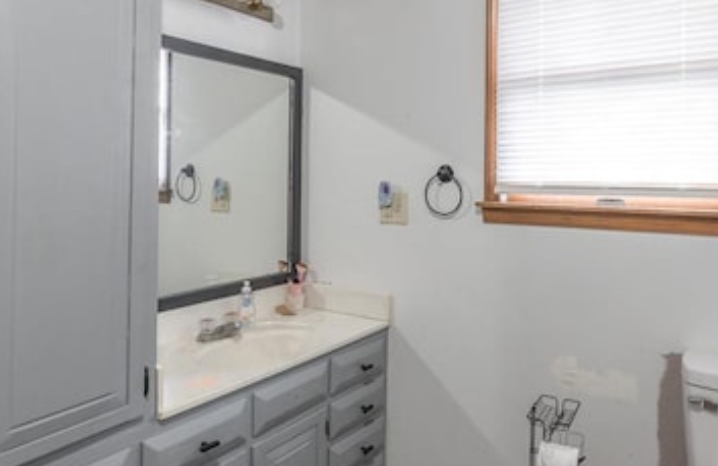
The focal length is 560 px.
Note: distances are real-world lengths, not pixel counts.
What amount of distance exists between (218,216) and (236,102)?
1.55ft

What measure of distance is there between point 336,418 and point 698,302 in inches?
52.4

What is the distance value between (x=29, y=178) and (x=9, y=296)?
0.24m

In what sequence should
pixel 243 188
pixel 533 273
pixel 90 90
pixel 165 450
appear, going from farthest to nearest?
pixel 243 188, pixel 533 273, pixel 165 450, pixel 90 90

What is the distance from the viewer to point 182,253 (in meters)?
2.23

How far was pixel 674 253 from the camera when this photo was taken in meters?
1.70

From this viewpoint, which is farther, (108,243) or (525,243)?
(525,243)

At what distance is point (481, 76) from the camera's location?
2.09 m

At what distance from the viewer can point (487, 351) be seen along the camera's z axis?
7.04ft

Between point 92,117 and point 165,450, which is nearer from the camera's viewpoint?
point 92,117

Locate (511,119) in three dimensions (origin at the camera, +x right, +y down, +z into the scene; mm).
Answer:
(579, -430, 2033)

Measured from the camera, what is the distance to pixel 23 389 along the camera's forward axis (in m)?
1.29

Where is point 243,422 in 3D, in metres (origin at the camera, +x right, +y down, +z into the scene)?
(-0.33, 0.56, 1.80)

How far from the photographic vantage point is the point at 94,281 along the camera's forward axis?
138cm

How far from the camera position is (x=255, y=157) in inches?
97.0

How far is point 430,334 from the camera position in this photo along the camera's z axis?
2294 mm

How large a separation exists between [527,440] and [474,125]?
1.19 metres

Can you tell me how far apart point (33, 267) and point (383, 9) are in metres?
1.66

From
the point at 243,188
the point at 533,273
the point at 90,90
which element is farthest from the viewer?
the point at 243,188

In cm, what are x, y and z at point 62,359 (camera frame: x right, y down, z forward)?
(-63, 27, 135)

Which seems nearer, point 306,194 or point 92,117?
point 92,117

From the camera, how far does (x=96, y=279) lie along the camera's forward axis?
1381 millimetres

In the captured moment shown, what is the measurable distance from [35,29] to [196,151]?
1033 mm
